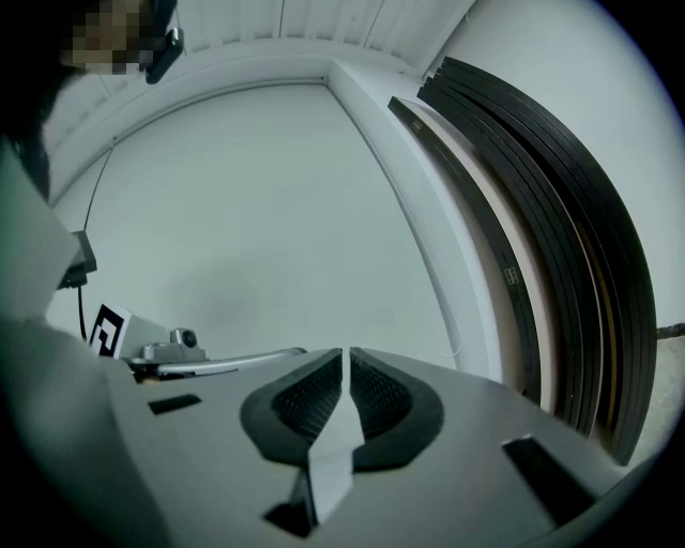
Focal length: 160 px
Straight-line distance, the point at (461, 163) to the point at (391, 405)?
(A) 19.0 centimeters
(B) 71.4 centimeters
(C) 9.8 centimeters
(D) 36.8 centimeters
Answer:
(B)
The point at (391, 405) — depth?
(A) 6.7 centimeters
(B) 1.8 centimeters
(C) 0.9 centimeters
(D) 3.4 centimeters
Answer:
(A)
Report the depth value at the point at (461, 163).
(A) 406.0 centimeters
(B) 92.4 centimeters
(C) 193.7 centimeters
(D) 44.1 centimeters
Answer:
(D)
